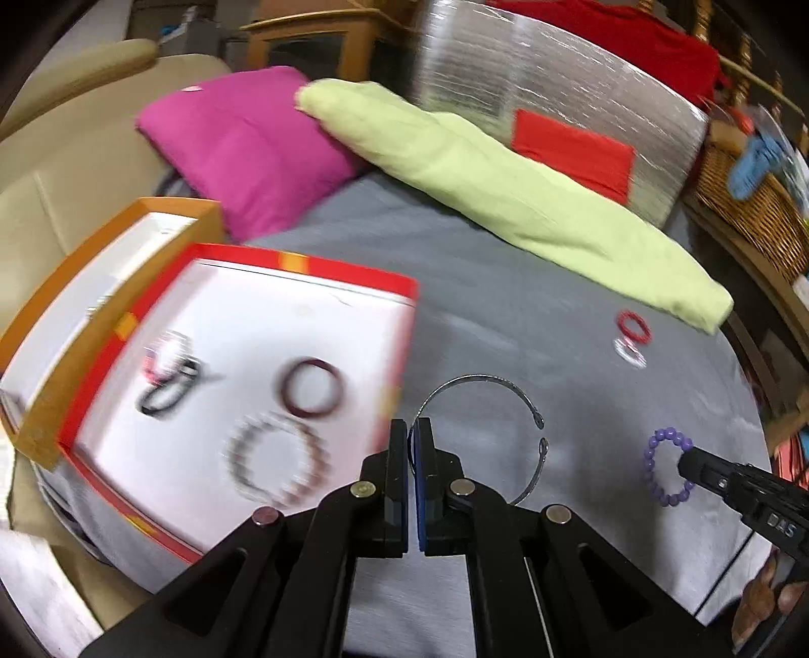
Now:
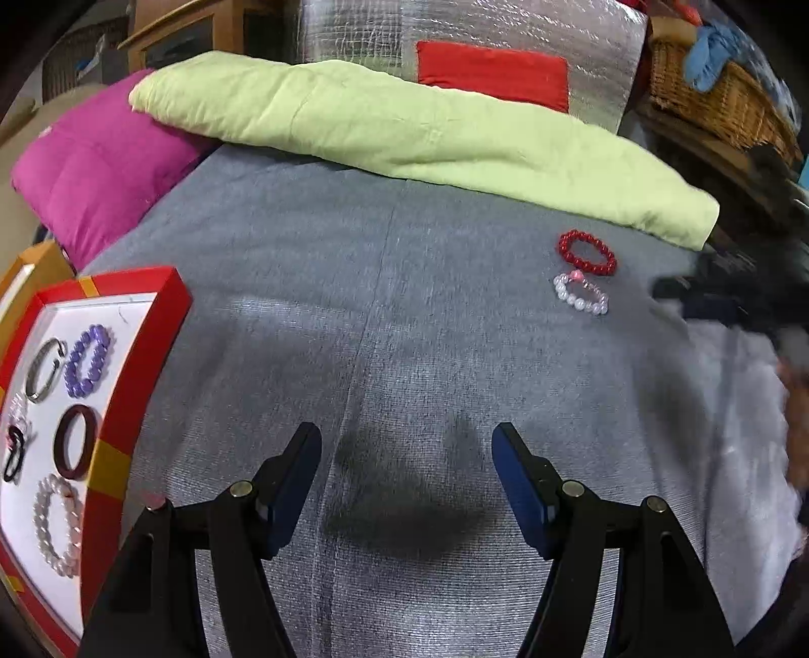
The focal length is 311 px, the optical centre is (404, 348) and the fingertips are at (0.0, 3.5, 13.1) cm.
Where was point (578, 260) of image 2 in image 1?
[627, 331]
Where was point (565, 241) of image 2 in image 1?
[621, 317]
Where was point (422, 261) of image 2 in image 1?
[545, 315]
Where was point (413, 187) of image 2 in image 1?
[530, 258]
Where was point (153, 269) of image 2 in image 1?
[390, 273]
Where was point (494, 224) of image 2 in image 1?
[581, 297]
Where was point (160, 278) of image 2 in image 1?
[396, 283]
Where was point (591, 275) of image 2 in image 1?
[635, 342]
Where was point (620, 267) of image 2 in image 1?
[653, 339]
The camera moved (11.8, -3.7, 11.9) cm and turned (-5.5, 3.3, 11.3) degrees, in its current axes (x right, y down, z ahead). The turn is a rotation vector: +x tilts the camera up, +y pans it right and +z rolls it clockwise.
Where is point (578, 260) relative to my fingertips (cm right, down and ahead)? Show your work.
In image 1: (627, 331)
Lens distortion: too large to triangulate
Depth: about 22.9 cm
Right of the camera: about 14.9 cm
Down from the camera: about -7.5 cm
From the fingertips = (right, down, depth) - fingertips = (14.9, -7.5, 22.9) - (0.0, 3.5, 13.1) = (14.9, -11.0, 9.8) cm
Between the fingers? no
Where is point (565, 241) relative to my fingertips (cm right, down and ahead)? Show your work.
In image 1: (621, 317)
Lens distortion: too large to triangulate
Depth: about 24.3 cm
Right of the camera: about 14.6 cm
Down from the camera: about -9.7 cm
From the fingertips = (right, down, depth) - fingertips = (14.6, -9.7, 24.3) - (0.0, 3.5, 13.1) = (14.6, -13.2, 11.2) cm
Between the fingers? no
